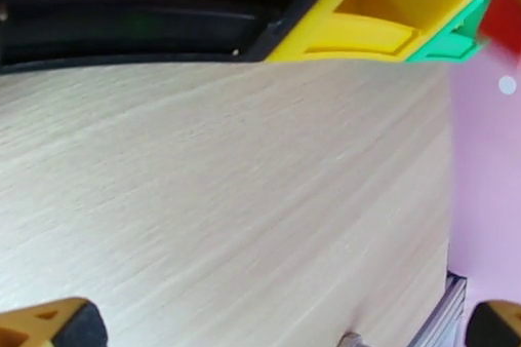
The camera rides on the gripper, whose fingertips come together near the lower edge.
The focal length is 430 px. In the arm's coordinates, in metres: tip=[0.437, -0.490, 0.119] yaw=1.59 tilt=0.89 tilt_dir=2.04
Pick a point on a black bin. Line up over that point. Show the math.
Black bin: pixel (125, 39)
Spot straight below the gripper: (94, 215)
Gap right in the picture ≈ -0.002 m
Gap up in the picture ≈ 0.067 m
Picture right, in the arm's axes = (cos(yaw), sin(yaw)) = (cos(1.59), sin(1.59)) = (-0.019, 1.000)
Picture up, in the arm's axes = (-sin(yaw), cos(yaw)) = (-1.000, -0.019)
Move = gap right × picture right + gap up × picture up = -0.002 × (-0.019, 1.000) + 0.067 × (-1.000, -0.019) = (-0.067, -0.003) m
Goal = tip + move = (0.437, -0.490) + (-0.067, -0.003) = (0.370, -0.493) m
Length of the move = √((-0.067)² + (-0.003)²) = 0.067 m
Lined up to begin with (within 0.02 m)? 0.067 ≥ 0.02, so no
